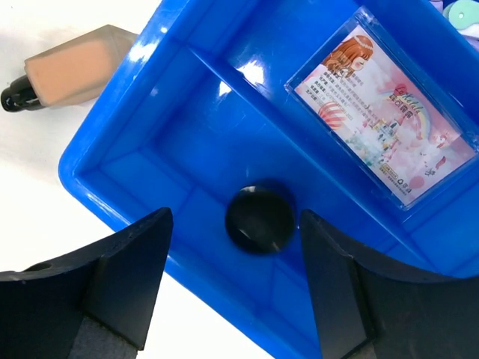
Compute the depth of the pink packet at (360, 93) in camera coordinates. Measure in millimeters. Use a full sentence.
The distance from the camera to the pink packet at (360, 93) is 175 mm.
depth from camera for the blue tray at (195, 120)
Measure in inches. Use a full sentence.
In this image, the depth of the blue tray at (195, 120) is roughly 8.1 in.
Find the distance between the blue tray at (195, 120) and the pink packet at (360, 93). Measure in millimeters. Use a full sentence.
The distance of the blue tray at (195, 120) from the pink packet at (360, 93) is about 109 mm.
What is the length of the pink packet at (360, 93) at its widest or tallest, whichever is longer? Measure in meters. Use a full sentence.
Physically, the pink packet at (360, 93) is about 0.105 m in length.
